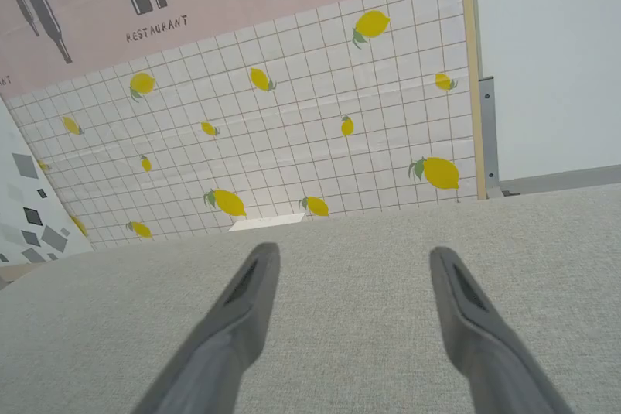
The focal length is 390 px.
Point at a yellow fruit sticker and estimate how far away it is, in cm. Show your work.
Pixel: (438, 169)
Endpoints: (409, 172), (458, 172)
Apparent size = 458 − 409 = 49 px
Actual size ≈ 11.6 cm
Depth = focal length × actual size / apparent size = 390 × 11.6 / 49 = 92.3 cm
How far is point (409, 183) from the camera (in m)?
0.950
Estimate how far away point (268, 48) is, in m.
0.859
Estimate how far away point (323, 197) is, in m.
1.015
